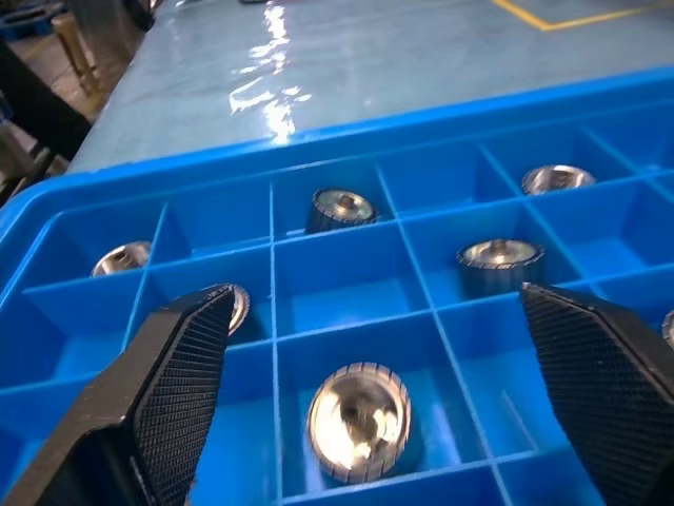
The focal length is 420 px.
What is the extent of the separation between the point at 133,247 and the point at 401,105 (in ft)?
0.912

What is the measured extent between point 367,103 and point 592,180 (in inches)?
9.41

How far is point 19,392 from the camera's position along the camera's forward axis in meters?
0.142

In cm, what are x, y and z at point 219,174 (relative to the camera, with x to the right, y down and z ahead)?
(-5.3, -3.7, 20.1)

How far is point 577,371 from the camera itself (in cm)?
8.0

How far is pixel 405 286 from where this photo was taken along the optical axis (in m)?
0.190

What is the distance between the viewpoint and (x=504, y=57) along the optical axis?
1.430 ft

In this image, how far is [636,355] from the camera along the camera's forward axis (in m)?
0.066

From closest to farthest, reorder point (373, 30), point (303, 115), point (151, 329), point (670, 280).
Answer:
point (151, 329) → point (670, 280) → point (303, 115) → point (373, 30)

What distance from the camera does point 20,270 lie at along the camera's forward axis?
17.3 centimetres

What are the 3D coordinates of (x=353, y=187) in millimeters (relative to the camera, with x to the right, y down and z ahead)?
(12, -33, 215)

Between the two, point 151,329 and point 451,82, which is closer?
point 151,329

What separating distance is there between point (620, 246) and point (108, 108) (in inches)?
20.66

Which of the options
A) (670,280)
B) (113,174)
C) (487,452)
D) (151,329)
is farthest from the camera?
(113,174)

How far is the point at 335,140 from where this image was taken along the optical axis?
0.201 m

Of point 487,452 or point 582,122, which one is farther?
point 582,122

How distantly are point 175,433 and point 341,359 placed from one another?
94 millimetres

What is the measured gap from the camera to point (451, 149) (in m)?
0.210

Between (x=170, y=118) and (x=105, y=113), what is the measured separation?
0.102 m

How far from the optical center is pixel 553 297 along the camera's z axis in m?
0.089

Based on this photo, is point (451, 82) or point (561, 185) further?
point (451, 82)

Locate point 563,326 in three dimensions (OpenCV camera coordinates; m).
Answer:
(0.048, 0.016, 0.085)

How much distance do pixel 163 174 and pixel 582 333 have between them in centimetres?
18.1
